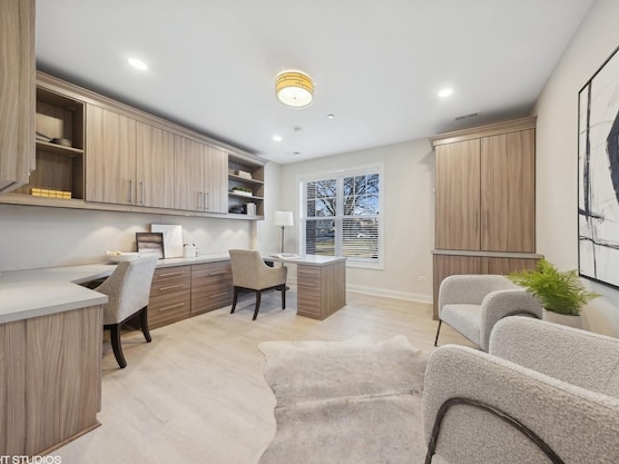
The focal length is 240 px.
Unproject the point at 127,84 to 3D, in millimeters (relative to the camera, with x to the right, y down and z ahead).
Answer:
(-1831, -1504, 2622)

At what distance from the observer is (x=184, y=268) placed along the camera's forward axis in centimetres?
323

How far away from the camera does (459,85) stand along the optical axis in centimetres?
239

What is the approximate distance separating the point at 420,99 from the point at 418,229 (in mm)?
1984

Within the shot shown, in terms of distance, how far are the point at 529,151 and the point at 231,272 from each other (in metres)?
4.19

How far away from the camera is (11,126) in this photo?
1.32m

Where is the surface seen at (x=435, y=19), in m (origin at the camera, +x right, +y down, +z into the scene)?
(0.90, -1.49, 1.65)

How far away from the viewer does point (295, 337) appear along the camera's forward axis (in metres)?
2.62

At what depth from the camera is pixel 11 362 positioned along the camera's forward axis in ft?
4.15

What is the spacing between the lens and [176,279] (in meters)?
3.14

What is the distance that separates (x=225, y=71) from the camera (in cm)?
235

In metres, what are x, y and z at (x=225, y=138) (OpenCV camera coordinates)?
(-1.32, -1.50, 4.03)

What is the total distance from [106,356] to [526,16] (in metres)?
4.33

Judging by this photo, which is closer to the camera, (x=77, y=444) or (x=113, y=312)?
(x=77, y=444)

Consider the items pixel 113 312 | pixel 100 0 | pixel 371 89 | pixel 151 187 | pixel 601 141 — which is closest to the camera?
pixel 601 141

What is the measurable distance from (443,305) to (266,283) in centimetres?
211

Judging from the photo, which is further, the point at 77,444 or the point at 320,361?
the point at 320,361

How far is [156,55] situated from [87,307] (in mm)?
2056

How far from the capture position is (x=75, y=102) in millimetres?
2582

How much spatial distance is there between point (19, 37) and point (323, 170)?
3983 mm

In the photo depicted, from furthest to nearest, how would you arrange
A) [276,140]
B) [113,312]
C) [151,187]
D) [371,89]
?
[276,140] > [151,187] > [371,89] > [113,312]

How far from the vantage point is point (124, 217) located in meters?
3.23
